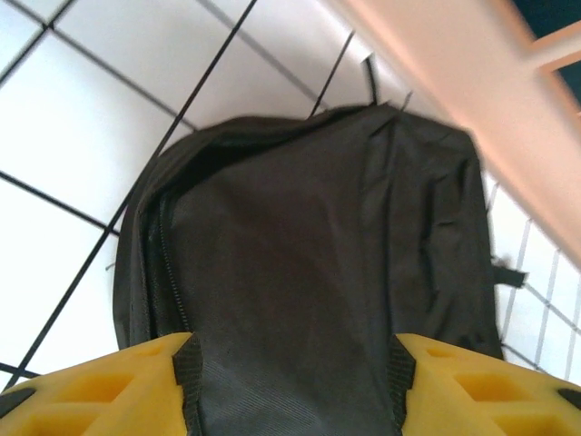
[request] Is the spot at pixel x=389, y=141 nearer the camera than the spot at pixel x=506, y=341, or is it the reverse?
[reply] Of the spot at pixel x=506, y=341 and the spot at pixel x=389, y=141, the one nearer the lens is the spot at pixel x=389, y=141.
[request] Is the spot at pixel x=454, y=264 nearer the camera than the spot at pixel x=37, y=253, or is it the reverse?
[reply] Of the spot at pixel x=37, y=253 and the spot at pixel x=454, y=264, the one nearer the lens is the spot at pixel x=37, y=253.
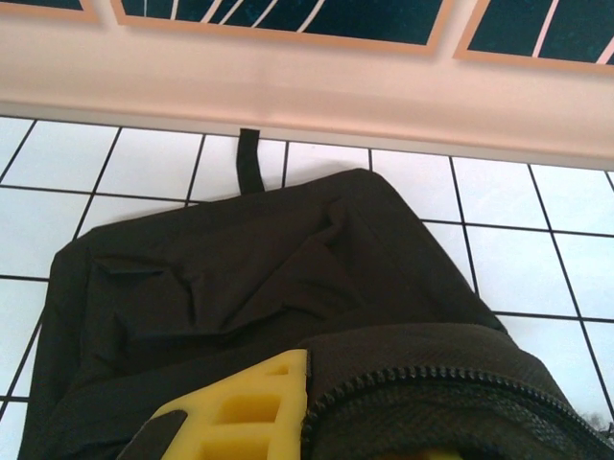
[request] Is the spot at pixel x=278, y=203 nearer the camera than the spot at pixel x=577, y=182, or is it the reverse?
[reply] Of the spot at pixel x=577, y=182 and the spot at pixel x=278, y=203, the one nearer the lens is the spot at pixel x=278, y=203.
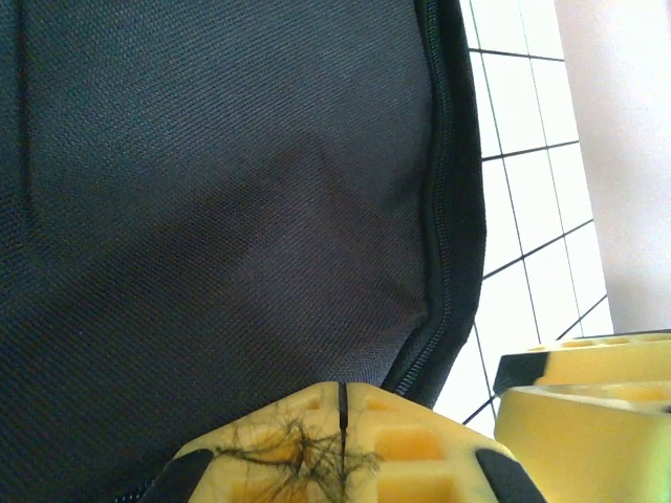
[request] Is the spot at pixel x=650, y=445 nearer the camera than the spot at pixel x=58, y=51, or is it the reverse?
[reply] Of the spot at pixel x=58, y=51 and the spot at pixel x=650, y=445, the one nearer the lens is the spot at pixel x=650, y=445.
